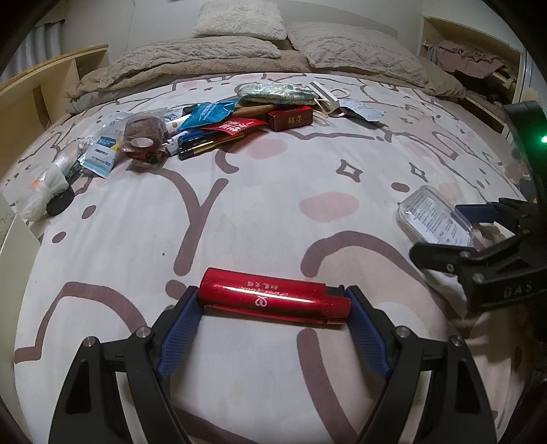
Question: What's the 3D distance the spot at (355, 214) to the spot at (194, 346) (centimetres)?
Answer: About 13.4 centimetres, straight-line.

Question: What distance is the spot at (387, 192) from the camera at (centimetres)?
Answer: The spot at (387, 192) sits about 16.2 centimetres away.

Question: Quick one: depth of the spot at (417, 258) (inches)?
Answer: 4.5 inches.

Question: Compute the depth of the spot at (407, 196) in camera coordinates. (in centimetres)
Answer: Roughly 16.0 centimetres.

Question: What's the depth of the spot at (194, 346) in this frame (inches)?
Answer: Its depth is about 3.5 inches.

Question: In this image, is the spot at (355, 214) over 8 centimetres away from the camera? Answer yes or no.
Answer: yes

